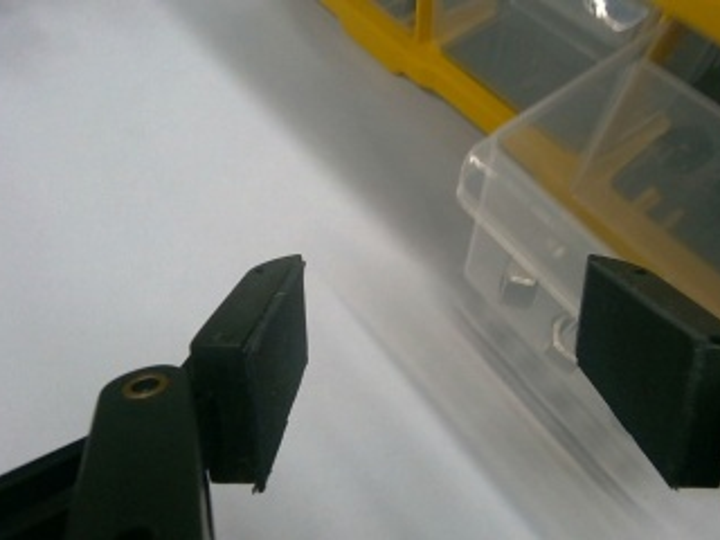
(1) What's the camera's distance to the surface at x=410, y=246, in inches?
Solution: 9.5 inches.
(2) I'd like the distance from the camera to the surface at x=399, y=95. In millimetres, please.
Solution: 290 millimetres.
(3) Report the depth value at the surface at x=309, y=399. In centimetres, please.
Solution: 20.7 centimetres.
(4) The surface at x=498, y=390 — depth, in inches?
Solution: 8.1 inches.
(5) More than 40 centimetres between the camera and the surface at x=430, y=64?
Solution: No.
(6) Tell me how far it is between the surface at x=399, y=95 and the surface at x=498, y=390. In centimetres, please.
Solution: 18.1 centimetres.
